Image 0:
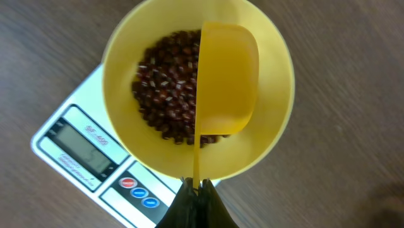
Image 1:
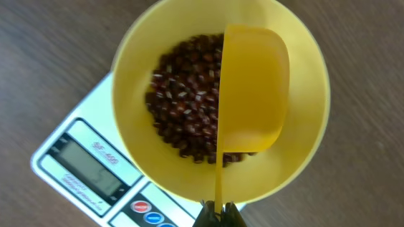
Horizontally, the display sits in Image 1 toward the left.
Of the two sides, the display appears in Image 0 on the left.
